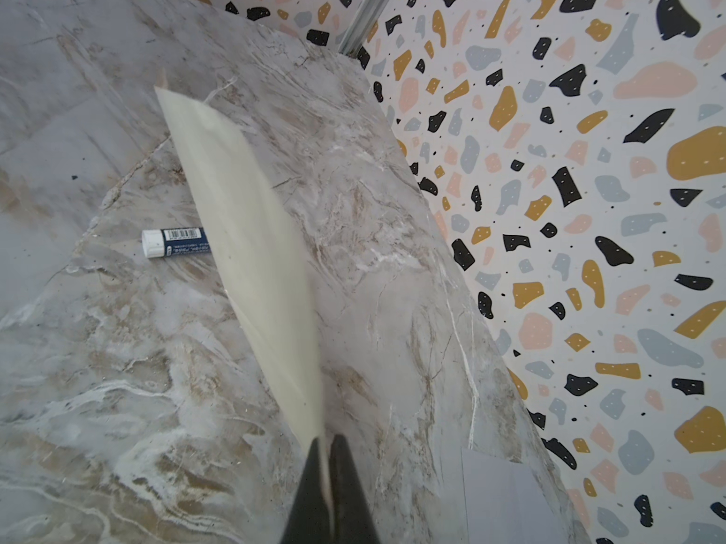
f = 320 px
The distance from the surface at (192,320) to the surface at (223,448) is eleven centimetres.
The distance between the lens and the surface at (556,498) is fifty-one centimetres.
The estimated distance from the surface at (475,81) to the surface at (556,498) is sixty-five centimetres.
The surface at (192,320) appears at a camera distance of twenty-nine centimetres.
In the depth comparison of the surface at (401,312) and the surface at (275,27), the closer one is the surface at (401,312).
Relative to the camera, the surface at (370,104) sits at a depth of sixty-nine centimetres.
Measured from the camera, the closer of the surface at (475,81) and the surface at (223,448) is the surface at (223,448).
